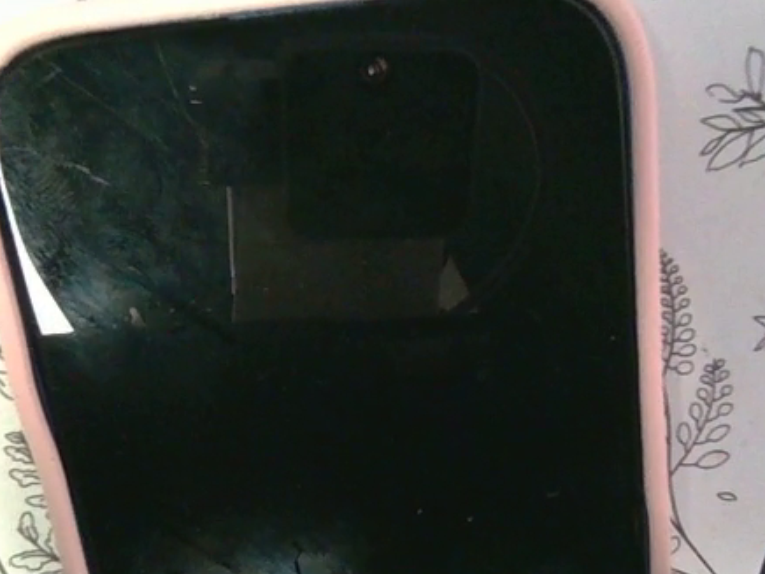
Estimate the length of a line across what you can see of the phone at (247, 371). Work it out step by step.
True size ~ 8.7 cm
Edges: (10, 380), (661, 356)
Size in pixels = sqrt((661 - 10)**2 + (380 - 356)**2) = 651 px
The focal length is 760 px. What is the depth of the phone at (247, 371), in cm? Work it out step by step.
Depth = focal length * true size / size in pixels = 760 * 8.7 / 651 = 10.2 cm
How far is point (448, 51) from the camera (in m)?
0.091
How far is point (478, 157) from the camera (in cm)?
9.5
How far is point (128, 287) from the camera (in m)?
0.095
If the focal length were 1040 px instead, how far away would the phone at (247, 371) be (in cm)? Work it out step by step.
Depth = focal length * true size / size in pixels = 1040 * 8.7 / 651 = 13.9 cm
